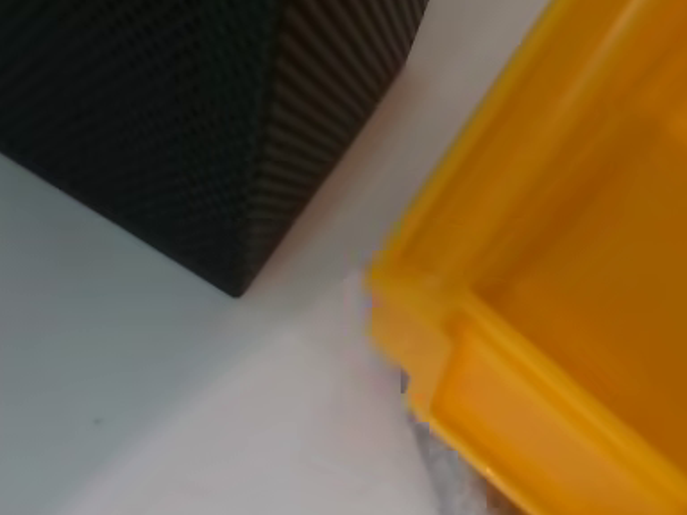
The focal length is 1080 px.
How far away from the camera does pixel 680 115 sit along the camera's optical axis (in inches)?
9.80

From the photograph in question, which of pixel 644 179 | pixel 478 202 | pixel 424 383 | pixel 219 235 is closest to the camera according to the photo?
pixel 478 202

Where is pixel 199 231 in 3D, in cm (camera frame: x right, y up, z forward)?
(-2.7, 0.5, 19.9)

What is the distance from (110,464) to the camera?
0.663 ft

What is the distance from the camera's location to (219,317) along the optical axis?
0.713 ft

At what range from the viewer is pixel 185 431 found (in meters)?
0.21

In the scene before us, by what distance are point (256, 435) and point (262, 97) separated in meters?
0.08

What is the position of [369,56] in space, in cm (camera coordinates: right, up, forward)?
(0.5, 3.7, 20.3)

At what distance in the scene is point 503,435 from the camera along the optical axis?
0.18m

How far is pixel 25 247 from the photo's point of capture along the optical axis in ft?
0.71

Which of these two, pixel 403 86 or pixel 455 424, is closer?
pixel 455 424

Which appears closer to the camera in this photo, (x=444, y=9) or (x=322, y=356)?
(x=322, y=356)

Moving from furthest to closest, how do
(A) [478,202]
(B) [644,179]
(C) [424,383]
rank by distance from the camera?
(B) [644,179] > (C) [424,383] > (A) [478,202]

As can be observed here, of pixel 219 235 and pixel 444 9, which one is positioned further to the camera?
pixel 444 9

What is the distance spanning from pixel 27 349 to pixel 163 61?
0.256ft

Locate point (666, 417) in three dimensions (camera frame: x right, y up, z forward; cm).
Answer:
(6.4, -3.2, 21.9)

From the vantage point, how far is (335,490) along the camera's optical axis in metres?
0.21

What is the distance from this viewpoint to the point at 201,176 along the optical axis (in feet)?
0.59

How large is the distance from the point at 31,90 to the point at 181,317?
0.175ft

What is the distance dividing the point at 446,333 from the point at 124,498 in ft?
0.25

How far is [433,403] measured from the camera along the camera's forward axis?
0.18 metres

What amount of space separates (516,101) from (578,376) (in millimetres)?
88
